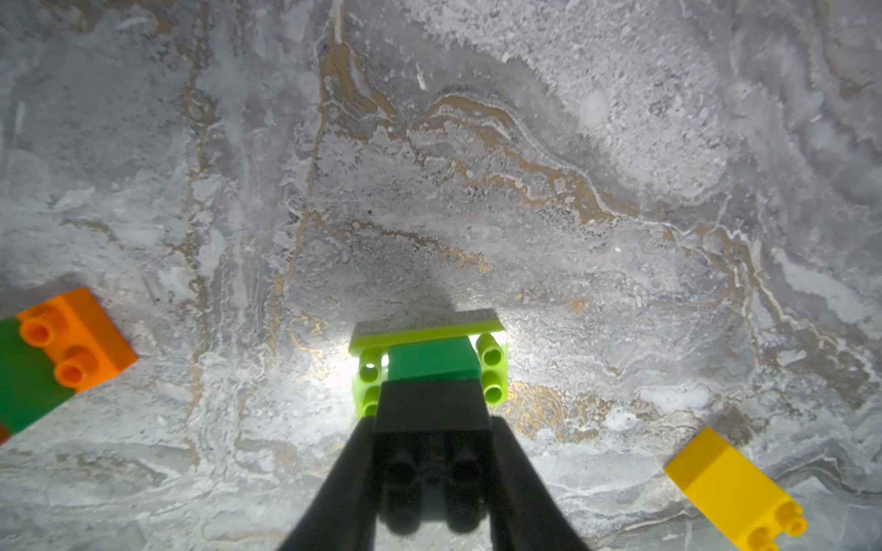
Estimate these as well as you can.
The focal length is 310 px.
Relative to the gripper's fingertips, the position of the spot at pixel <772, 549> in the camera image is lower.
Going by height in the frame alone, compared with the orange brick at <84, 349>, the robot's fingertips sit lower.
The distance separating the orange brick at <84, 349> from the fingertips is 126 millimetres.
